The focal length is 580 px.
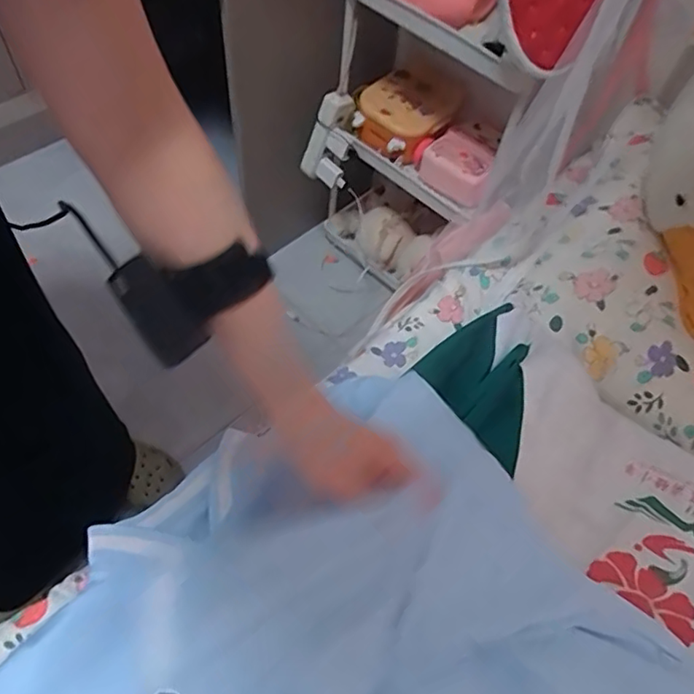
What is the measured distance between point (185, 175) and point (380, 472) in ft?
0.746

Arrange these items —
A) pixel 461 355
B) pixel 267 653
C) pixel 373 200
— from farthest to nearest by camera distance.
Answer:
pixel 373 200 → pixel 461 355 → pixel 267 653

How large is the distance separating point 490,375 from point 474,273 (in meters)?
0.157

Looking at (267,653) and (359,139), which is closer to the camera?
(267,653)

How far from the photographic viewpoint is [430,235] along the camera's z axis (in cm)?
124.4

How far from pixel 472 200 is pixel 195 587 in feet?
2.622

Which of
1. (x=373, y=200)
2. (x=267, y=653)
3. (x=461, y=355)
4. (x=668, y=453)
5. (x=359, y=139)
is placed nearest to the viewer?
(x=267, y=653)

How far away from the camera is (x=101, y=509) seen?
0.872 metres

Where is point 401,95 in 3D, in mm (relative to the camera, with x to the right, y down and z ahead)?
(102, -471, 1089)

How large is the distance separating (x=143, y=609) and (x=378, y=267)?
3.129 feet

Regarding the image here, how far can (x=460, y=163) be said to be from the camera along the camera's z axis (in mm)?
1040

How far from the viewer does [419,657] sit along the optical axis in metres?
0.424

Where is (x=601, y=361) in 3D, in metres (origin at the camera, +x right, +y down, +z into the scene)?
(0.251, 0.015, 0.574)

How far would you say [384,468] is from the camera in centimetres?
39.4

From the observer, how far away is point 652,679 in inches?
15.77

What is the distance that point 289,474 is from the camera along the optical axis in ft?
1.610

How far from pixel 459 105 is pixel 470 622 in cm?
93.2

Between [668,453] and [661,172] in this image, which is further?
[661,172]

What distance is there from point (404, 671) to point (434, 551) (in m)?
0.086

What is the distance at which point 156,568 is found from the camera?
458 mm

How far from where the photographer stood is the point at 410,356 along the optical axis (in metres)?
0.633

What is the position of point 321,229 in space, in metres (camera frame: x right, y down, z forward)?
(-0.061, -0.276, 1.364)

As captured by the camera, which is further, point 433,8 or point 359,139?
point 359,139
